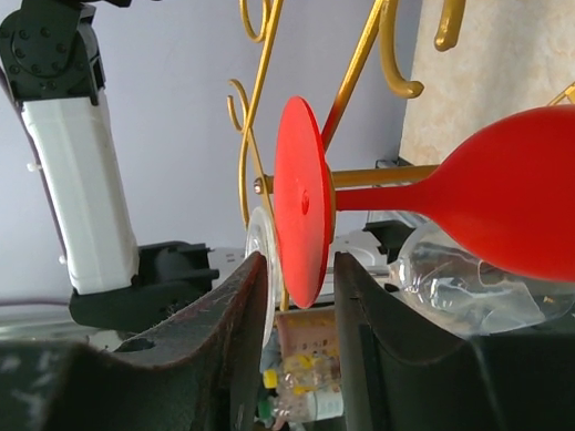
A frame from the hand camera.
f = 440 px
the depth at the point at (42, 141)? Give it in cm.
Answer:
34.8 cm.
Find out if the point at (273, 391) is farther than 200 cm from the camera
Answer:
No.
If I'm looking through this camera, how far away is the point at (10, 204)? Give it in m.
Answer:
0.684 m.
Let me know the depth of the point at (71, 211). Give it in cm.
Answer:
37.6 cm.
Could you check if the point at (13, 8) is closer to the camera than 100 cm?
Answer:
Yes.
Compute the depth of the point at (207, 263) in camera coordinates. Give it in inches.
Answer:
18.2 in.
